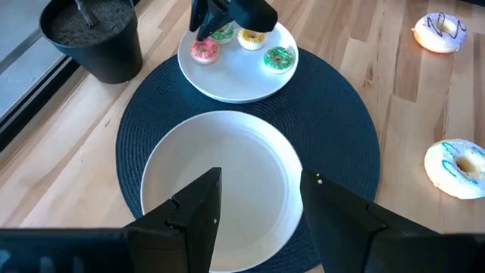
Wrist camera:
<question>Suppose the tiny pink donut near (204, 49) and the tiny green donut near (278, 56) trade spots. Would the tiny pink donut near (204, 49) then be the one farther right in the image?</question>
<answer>Yes</answer>
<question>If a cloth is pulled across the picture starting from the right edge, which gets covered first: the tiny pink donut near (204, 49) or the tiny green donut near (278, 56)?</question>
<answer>The tiny green donut</answer>
